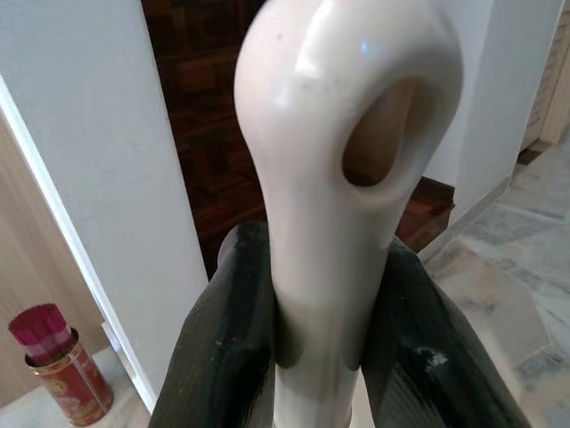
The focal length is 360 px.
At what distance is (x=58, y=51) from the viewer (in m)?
0.354

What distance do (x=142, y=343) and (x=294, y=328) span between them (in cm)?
57.7

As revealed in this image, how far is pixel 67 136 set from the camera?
388mm

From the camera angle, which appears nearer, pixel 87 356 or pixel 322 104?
pixel 322 104

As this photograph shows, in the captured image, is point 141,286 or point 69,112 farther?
point 141,286

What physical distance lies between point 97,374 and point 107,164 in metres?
0.657

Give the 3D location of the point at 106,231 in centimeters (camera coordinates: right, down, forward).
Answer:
(-22.6, 2.3, 45.7)

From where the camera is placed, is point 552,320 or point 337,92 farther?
point 552,320

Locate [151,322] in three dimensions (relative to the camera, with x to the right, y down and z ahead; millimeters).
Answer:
(-208, 168, 562)

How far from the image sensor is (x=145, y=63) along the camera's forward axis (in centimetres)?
40.9

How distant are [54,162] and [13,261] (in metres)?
0.604

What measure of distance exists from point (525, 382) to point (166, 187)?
0.952m

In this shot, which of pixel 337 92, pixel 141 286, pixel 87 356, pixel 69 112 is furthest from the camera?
pixel 87 356

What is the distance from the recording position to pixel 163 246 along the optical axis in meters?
0.520

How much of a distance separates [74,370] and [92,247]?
511 mm

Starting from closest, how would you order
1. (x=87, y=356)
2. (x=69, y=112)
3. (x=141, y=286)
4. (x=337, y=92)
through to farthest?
(x=337, y=92) < (x=69, y=112) < (x=141, y=286) < (x=87, y=356)

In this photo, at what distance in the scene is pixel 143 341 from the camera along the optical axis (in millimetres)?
567

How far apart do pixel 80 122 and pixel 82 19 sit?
10.1cm

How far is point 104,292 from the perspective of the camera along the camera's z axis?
1.606 ft

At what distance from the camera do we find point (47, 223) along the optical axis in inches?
33.32

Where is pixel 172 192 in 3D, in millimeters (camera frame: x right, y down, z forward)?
(-155, -28, 495)

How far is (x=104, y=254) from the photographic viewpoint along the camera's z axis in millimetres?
467

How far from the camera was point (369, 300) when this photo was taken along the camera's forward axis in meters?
0.065
